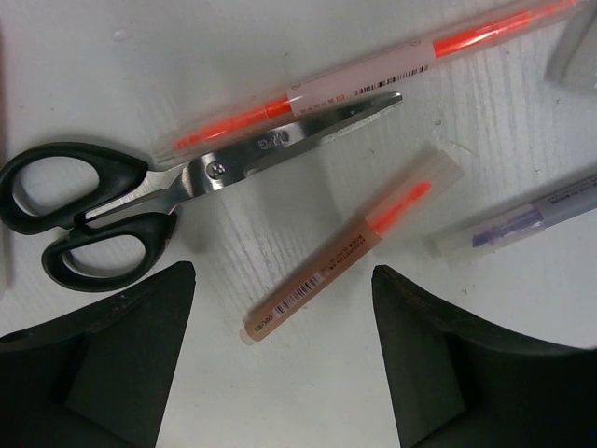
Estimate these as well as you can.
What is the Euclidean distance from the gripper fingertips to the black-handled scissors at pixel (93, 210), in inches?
3.1

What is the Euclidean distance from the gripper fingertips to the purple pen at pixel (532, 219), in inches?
4.0

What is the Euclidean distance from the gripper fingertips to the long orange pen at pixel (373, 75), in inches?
3.2

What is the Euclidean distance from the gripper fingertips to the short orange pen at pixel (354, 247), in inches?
1.2

